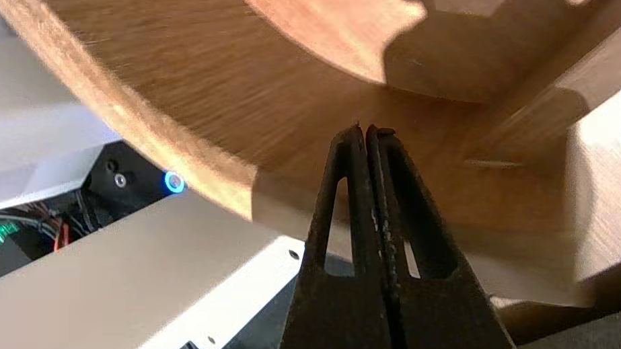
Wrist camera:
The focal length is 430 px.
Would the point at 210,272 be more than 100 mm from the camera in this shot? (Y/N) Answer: Y
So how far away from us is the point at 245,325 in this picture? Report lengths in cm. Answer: Around 30.9 cm.
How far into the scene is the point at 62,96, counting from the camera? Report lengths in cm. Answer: It's about 21.4 cm away.
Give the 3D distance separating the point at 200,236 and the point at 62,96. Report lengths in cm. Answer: Roughly 9.8 cm.
